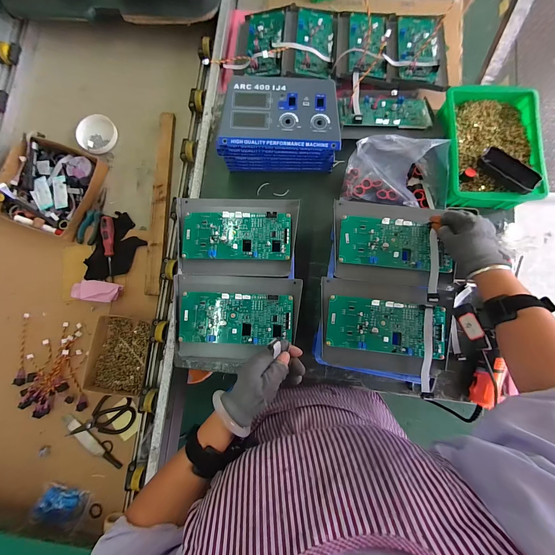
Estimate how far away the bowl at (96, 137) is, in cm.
71.1
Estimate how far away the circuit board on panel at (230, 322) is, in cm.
47.6
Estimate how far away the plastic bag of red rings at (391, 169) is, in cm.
55.6
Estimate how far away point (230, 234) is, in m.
0.491
